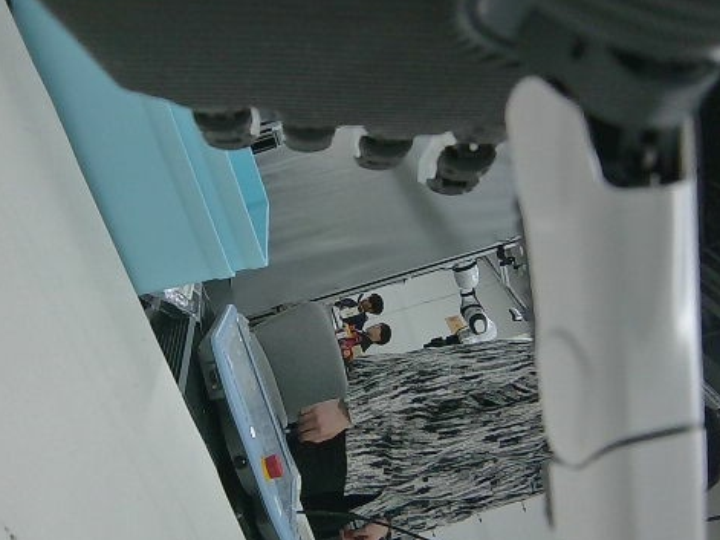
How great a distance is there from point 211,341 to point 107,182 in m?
0.278

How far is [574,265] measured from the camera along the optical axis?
0.286ft

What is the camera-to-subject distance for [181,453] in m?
0.617

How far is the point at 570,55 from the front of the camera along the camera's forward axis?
7.2cm

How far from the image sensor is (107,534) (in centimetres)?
43.2

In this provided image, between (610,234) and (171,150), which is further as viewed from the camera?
(171,150)

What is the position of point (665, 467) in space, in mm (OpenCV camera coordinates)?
(41, 27, 98)

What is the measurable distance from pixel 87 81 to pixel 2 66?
0.267 ft

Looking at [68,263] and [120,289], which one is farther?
[120,289]

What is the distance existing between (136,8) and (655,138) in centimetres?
5.6

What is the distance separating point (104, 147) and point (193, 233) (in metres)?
0.102

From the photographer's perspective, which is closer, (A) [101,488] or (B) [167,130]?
(A) [101,488]

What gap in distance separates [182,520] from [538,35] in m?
0.570

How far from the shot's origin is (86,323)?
0.498 metres

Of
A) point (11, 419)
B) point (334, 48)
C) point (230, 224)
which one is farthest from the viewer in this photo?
point (230, 224)

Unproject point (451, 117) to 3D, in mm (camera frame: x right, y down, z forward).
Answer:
(12, -20, 95)

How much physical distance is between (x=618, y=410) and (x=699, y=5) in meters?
0.053

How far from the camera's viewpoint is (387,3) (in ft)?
0.246

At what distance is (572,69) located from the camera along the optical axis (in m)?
0.073

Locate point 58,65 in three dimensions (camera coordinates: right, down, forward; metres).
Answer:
(-0.239, -0.163, 0.553)

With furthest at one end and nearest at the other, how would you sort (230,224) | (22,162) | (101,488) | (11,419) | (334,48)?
(230,224)
(22,162)
(101,488)
(11,419)
(334,48)

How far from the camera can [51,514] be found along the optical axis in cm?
37.3

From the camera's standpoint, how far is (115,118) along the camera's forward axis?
1.881ft
